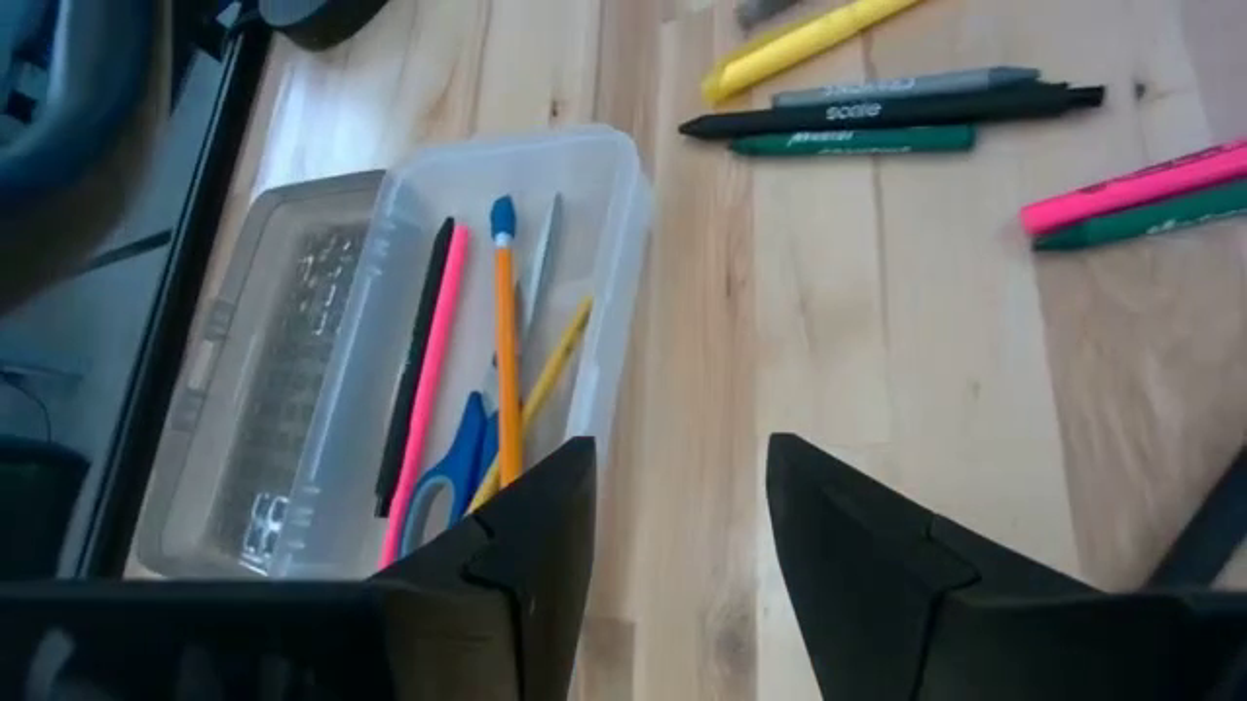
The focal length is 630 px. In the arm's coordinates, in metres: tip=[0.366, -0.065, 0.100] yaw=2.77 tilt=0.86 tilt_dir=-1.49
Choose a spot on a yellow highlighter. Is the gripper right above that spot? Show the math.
Yellow highlighter: at (797, 45)
Spot straight below the gripper: (816, 536)
Offset right in the picture: about 0.018 m (measured parallel to the ground, though from here the point appears left of the landing spot)
Offset up in the picture: about 0.182 m
Picture right, in the arm's axes = (cos(yaw), sin(yaw)) = (cos(2.77), sin(2.77)) = (-0.932, 0.363)
Picture up, in the arm's axes = (-sin(yaw), cos(yaw)) = (-0.363, -0.932)
Move = offset right * picture right + offset up * picture up = 0.018 * (-0.932, 0.363) + 0.182 * (-0.363, -0.932) = (-0.083, -0.163) m
Target = tip + move = (0.366, -0.065) + (-0.083, -0.163) = (0.283, -0.228) m
Length of the move = sqrt((-0.083)^2 + (-0.163)^2) = 0.183 m
Lined up (within 0.02 m)? 0.183 >= 0.02, so no
